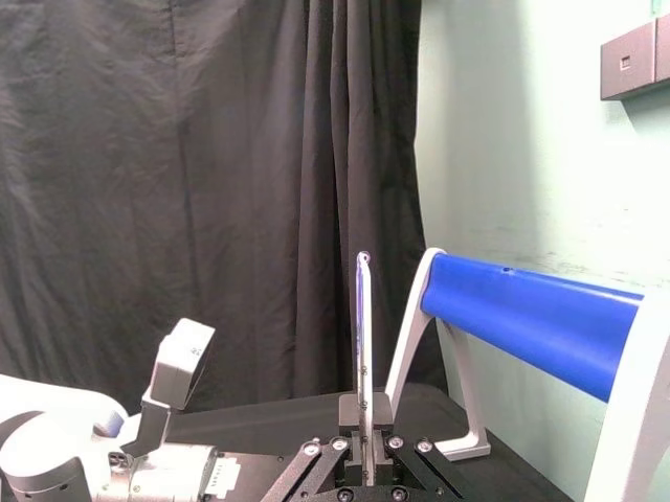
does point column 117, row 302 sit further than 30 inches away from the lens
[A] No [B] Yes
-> [B] Yes
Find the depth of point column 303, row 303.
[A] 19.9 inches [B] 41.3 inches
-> [B] 41.3 inches
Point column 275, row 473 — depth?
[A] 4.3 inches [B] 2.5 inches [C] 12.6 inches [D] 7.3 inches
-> [C] 12.6 inches
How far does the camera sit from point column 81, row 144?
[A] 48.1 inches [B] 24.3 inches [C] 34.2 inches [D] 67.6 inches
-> [A] 48.1 inches
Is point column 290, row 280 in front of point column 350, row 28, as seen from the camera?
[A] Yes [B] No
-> [B] No
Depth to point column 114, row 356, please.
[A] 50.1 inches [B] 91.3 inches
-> [A] 50.1 inches
